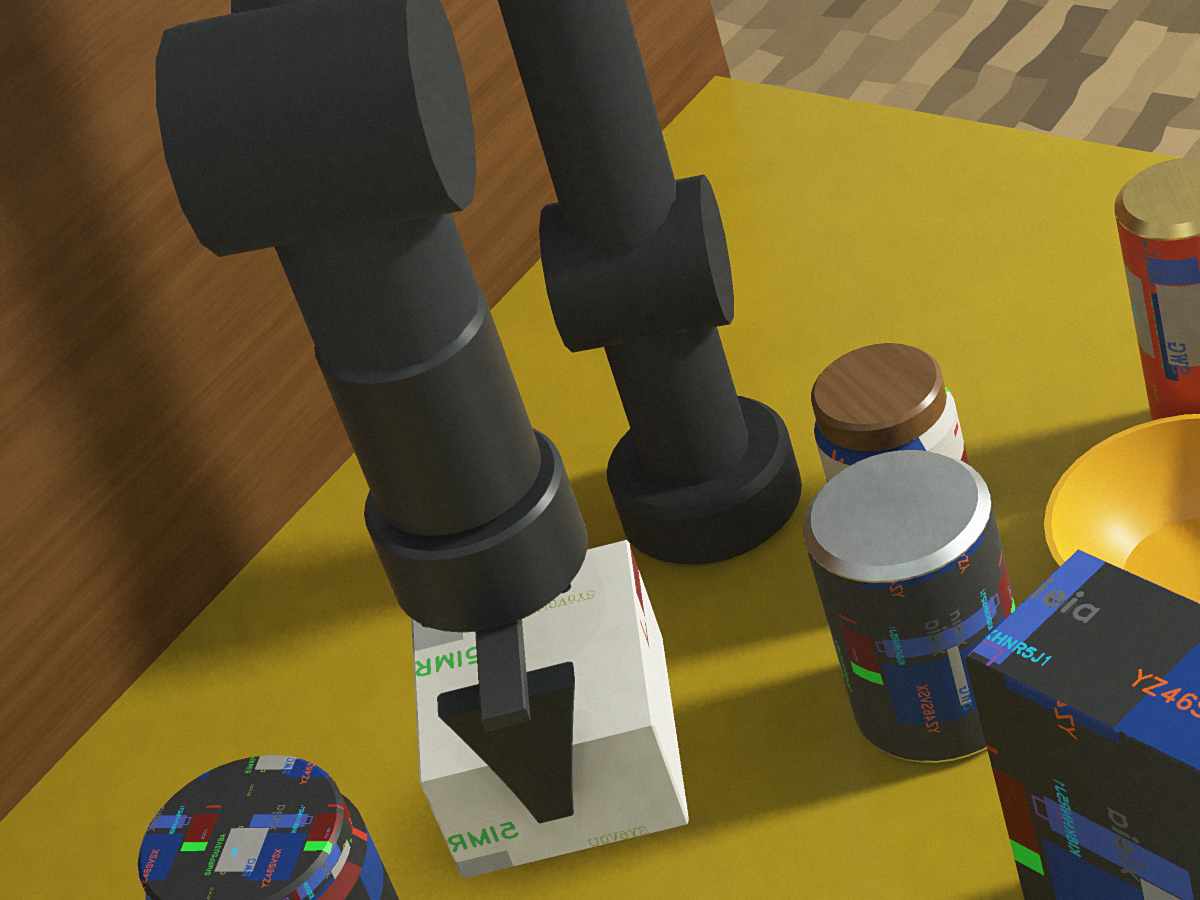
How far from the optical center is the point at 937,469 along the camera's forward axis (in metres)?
1.14

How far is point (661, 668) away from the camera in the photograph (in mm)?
946

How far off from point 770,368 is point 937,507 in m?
0.28

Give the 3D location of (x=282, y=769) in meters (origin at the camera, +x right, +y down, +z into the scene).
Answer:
(-0.120, 0.121, 1.107)

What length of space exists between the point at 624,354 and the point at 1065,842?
326 millimetres

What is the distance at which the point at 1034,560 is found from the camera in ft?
4.10

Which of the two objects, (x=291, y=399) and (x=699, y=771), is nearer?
(x=699, y=771)

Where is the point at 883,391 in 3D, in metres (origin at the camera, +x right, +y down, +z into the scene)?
(0.117, -0.024, 1.202)

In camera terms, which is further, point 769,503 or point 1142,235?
point 769,503

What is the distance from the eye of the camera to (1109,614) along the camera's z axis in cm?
99.0

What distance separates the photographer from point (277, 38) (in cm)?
76.6

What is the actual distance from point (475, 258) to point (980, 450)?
29.8 centimetres

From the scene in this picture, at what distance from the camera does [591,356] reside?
143.9 cm

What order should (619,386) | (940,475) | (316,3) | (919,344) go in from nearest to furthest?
(316,3) < (940,475) < (619,386) < (919,344)

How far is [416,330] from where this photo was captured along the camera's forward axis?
2.653 ft

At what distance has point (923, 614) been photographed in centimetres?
111.9

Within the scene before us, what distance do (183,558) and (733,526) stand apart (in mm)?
260

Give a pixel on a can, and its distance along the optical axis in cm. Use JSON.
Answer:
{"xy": [909, 596], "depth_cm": 111.3}
